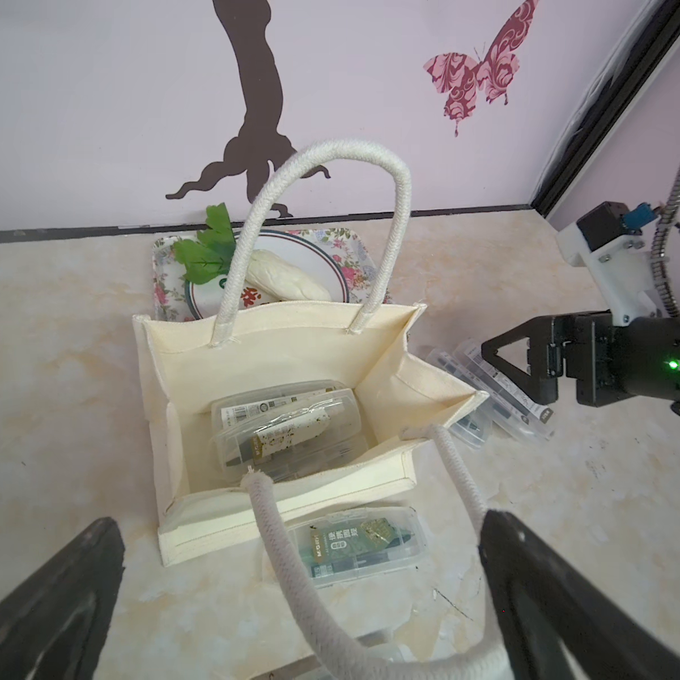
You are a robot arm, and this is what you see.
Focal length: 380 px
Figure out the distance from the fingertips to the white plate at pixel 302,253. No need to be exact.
It's 44 cm.

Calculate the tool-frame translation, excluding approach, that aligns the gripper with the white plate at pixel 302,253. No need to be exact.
Move 1 cm right and 6 cm down.

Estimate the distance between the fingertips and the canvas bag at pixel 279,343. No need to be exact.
Distance is 23 cm.

